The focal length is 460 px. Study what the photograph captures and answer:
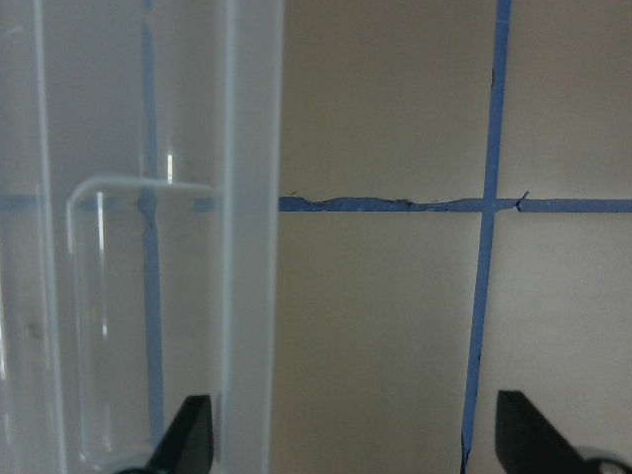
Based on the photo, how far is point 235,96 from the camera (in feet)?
0.98

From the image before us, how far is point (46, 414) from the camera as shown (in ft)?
1.06

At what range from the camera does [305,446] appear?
0.35m

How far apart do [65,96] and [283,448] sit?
28.7 cm

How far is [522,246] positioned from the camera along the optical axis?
0.35 meters

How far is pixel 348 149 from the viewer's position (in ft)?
1.03

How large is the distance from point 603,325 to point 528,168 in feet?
0.49

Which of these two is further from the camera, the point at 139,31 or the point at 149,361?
the point at 149,361

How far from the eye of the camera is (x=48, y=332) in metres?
0.31

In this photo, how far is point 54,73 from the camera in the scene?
0.924 feet

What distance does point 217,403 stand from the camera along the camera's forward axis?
0.34 meters

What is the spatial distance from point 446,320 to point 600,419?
17.3 centimetres

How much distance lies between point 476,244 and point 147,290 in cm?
23.7

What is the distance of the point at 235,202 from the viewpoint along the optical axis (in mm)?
311

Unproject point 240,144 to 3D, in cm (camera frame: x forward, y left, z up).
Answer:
(30.4, 5.0, 6.1)

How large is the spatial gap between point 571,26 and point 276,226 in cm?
24.9

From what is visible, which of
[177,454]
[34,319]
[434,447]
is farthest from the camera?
[434,447]

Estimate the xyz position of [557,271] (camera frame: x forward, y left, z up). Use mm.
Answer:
(354, -187, -27)

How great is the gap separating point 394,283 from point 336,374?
0.266 ft

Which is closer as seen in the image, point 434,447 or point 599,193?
point 599,193

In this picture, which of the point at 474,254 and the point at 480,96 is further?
the point at 474,254

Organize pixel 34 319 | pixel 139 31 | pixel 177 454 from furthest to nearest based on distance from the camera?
pixel 34 319
pixel 139 31
pixel 177 454

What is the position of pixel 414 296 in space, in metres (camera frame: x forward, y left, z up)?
(0.342, -0.073, -0.044)
